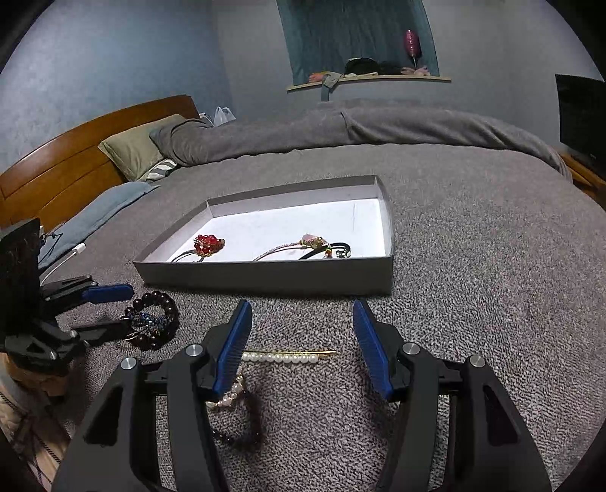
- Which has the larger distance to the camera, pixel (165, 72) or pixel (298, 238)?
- pixel (165, 72)
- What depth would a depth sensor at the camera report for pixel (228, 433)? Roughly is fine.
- 11 cm
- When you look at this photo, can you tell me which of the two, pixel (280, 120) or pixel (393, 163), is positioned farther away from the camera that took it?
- pixel (280, 120)
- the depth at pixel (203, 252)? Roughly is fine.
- 28 cm
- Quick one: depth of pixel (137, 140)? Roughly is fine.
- 102 cm
